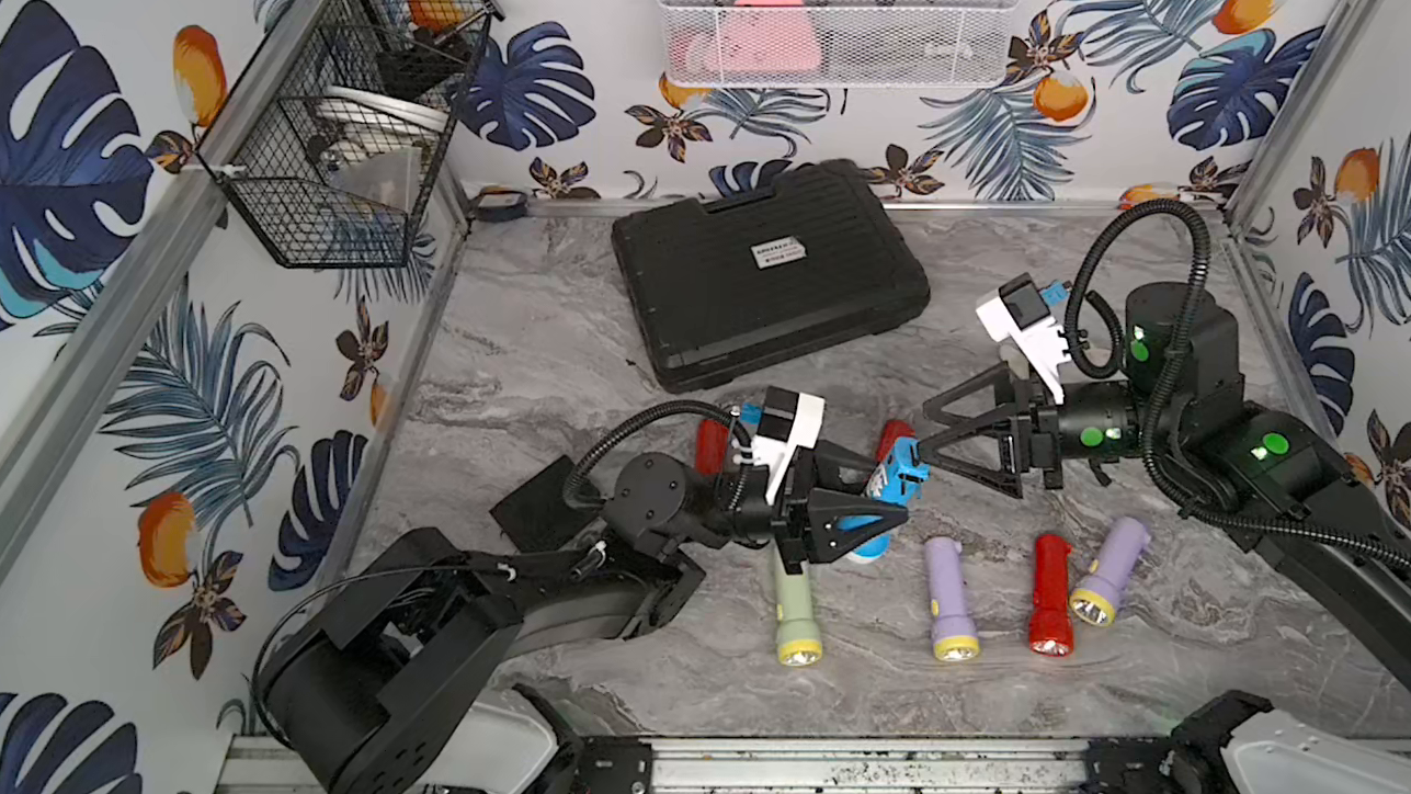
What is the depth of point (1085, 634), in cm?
84.8
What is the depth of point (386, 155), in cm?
83.4
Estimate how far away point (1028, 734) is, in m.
0.797
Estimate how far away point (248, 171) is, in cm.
75.8
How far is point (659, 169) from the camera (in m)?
1.246
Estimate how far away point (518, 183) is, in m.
1.268
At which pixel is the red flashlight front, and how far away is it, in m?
(1053, 630), 0.823 m
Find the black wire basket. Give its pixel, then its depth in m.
(326, 154), 0.854 m
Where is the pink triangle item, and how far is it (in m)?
(769, 31), 0.912 m
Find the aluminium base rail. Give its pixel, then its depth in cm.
(712, 792), 77.2 cm
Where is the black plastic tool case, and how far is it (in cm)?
(726, 283), 106.8 cm
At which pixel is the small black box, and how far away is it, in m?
(518, 513), 0.897 m
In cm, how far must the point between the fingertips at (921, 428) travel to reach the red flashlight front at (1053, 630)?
33.0
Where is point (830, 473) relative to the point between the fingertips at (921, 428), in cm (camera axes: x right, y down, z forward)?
-7.1, 4.4, 3.9
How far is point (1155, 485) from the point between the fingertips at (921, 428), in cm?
17.4
